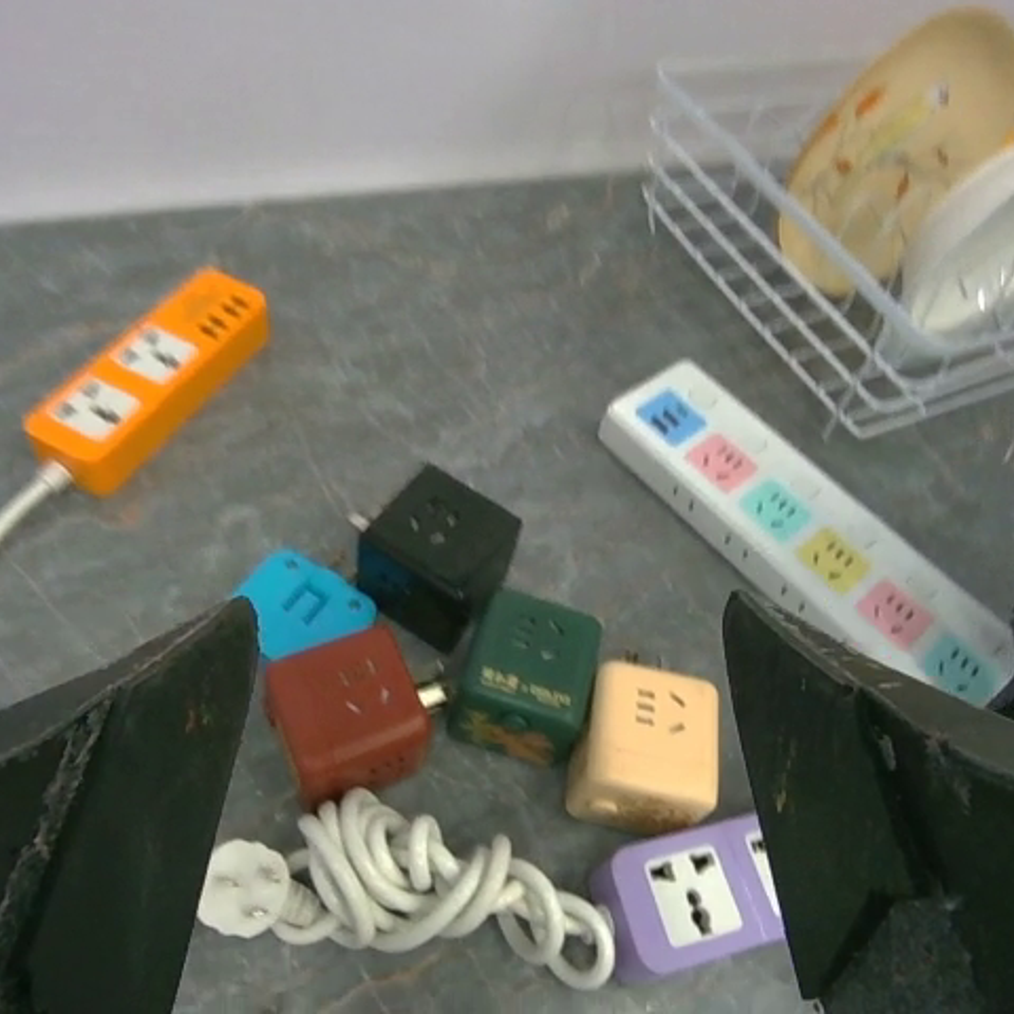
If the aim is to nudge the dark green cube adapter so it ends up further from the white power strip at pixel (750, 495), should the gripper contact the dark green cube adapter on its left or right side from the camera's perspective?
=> Right
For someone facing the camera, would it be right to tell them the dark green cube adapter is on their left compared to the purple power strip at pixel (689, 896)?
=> No
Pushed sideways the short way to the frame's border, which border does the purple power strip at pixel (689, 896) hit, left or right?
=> Right
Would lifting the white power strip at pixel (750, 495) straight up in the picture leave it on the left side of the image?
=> No
